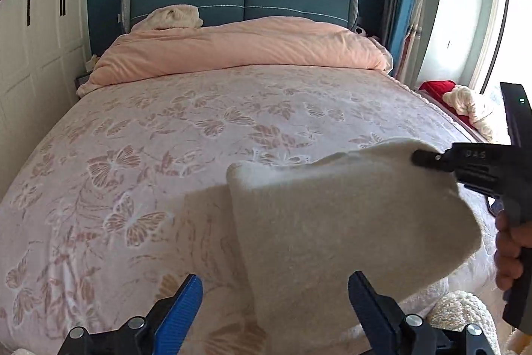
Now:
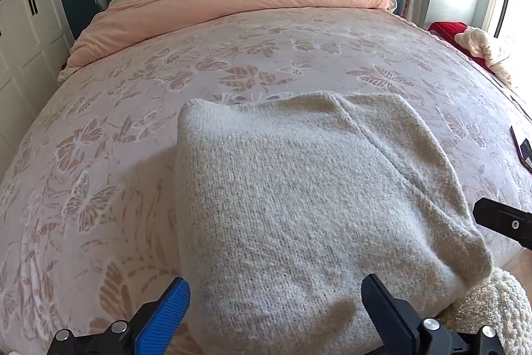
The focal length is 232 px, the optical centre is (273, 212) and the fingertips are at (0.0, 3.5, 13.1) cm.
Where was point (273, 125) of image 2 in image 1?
[304, 180]
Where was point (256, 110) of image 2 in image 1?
[289, 170]
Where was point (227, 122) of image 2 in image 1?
[270, 180]
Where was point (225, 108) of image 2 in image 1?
[265, 169]
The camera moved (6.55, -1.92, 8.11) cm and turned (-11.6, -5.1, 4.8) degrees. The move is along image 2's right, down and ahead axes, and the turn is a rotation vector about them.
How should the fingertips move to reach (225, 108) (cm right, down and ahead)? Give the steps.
Same point in image 1: (265, 169)
Lens distortion: too large to triangulate
Depth by eye ≈ 21.4 cm
Right of the camera ≈ -4.9 cm
Down from the camera ≈ -10.4 cm
Offset = (right, down, depth) - fingertips = (-4.9, -10.4, 21.4) - (0.0, 3.5, 13.1) = (-4.9, -13.9, 8.3) cm
Would the fingertips close on that exact spot? no
